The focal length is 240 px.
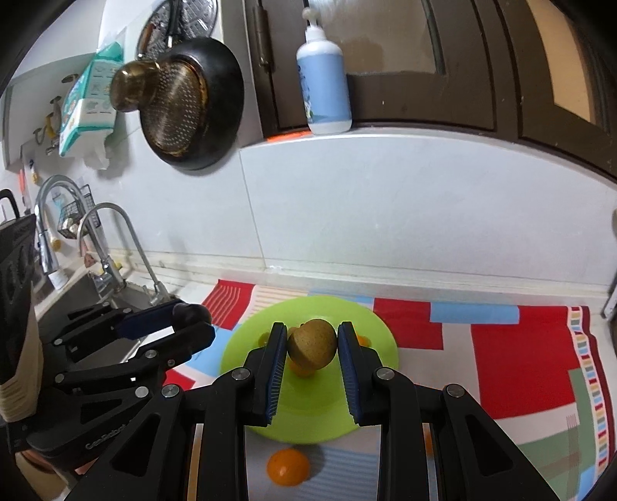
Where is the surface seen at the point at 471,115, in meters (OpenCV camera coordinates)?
(0.222, -0.210, 0.226)

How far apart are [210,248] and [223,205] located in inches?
4.23

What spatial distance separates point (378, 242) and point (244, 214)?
21.0 cm

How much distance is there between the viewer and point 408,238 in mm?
298

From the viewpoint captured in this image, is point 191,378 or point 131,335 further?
point 191,378

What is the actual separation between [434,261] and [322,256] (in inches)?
6.54

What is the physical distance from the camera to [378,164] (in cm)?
25.8

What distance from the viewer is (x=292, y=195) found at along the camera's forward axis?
0.32m

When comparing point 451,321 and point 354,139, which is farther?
point 451,321

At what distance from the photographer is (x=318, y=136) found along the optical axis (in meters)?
0.26

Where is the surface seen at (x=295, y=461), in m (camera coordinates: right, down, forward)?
(-0.014, 0.170, 0.154)

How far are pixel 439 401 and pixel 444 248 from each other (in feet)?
0.88

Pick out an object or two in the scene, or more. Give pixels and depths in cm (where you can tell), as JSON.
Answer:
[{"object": "sink", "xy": [77, 297]}, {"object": "orange", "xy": [288, 466], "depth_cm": 14.8}, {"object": "colourful patchwork mat", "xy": [517, 370]}, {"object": "brown speckled fruit", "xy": [312, 343], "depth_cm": 11.1}]

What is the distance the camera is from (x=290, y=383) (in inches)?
10.08

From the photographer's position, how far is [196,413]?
63 mm

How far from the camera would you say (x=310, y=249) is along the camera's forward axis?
359 millimetres

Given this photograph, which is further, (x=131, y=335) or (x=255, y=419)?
(x=131, y=335)

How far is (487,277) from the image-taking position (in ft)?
0.93
